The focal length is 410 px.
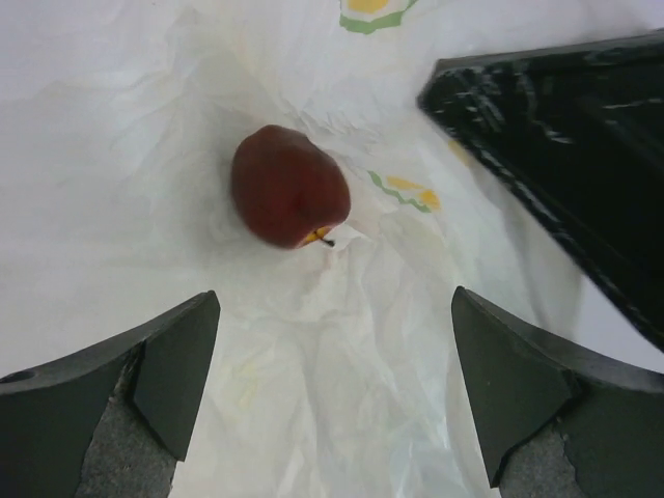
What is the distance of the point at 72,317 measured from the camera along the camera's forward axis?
0.714ft

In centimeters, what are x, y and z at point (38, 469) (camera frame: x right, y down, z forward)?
(-4.7, 3.4, 6.3)

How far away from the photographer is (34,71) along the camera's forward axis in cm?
21.6

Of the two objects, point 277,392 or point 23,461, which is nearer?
point 23,461

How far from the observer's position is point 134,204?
0.813 ft

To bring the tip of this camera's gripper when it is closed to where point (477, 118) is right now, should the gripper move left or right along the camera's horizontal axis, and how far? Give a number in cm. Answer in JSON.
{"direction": "right", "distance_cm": 3.5}

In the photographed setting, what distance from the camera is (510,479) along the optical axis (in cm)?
9.9

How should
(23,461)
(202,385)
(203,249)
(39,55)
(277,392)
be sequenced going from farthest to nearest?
(277,392), (203,249), (39,55), (202,385), (23,461)

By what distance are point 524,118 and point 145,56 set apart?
10.16 inches

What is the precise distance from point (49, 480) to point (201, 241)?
0.224 m

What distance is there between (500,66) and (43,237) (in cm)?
22.9

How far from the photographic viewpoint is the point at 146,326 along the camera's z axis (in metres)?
0.109

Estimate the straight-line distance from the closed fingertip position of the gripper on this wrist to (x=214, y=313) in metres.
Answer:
0.043

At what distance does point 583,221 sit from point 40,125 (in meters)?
0.255

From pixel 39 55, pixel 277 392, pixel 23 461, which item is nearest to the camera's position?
pixel 23 461

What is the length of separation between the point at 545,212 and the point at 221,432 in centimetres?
26.0

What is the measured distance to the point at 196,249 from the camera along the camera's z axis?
0.908 feet

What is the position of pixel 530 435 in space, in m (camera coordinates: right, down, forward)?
(0.043, 0.041, 0.089)

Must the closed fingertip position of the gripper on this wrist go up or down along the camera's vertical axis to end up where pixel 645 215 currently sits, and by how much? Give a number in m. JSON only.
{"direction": "up", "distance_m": 0.026}

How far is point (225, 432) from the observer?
279 millimetres

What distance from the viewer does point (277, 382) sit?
30.8 cm

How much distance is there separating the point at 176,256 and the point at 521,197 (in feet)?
0.741

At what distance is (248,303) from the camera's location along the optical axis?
30.1 centimetres

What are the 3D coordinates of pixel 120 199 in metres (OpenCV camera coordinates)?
(-0.130, -0.031, 0.242)

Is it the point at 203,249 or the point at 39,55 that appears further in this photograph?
the point at 203,249

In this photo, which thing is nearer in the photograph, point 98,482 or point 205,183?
point 98,482

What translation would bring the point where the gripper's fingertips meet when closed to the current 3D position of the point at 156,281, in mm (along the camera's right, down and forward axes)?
(-112, 1, 105)
